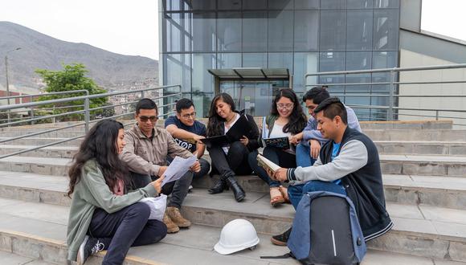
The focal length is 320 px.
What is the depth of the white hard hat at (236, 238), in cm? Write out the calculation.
Edges: (216, 242), (259, 242)
Physical size ≈ 34.6 cm
Size in the image = 259 - 216 = 43 px
Distance = focal length · physical size / size in the image = 320 · 34.6 / 43 = 257.5 cm
